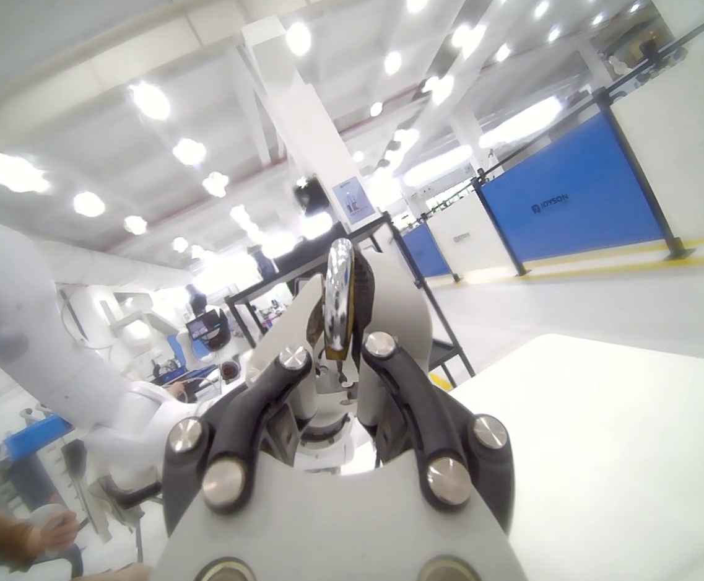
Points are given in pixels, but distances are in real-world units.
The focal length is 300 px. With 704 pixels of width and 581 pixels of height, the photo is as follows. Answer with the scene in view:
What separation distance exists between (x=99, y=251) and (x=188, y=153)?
266.2 cm

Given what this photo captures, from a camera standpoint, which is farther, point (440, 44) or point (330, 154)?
point (440, 44)

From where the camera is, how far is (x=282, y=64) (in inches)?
109.65

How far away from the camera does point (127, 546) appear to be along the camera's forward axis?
1.631 m

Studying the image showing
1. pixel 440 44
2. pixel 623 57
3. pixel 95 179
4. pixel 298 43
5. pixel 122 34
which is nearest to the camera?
pixel 122 34

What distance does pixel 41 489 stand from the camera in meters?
1.992

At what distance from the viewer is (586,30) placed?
15.386 feet

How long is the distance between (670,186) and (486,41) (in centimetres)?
394.2

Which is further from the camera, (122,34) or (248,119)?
(248,119)

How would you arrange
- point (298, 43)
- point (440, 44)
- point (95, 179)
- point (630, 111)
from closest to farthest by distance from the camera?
point (630, 111), point (298, 43), point (95, 179), point (440, 44)

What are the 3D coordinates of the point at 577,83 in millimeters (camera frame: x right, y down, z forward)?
(4277, -3903, 5264)

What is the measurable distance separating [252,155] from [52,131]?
2462mm

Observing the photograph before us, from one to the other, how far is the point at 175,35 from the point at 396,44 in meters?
2.738

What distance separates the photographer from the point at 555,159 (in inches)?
85.17

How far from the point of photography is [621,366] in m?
0.453

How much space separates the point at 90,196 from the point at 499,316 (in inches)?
200.49

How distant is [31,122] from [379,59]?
13.039 ft

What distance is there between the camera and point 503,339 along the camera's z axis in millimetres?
2166

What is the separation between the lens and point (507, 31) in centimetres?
411.2

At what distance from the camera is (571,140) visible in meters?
1.991

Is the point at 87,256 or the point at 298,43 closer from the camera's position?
the point at 298,43

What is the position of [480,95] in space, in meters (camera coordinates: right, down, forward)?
(2.432, -3.689, 5.436)

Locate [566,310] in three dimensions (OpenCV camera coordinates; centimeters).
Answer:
(147.1, 14.0, 202.7)
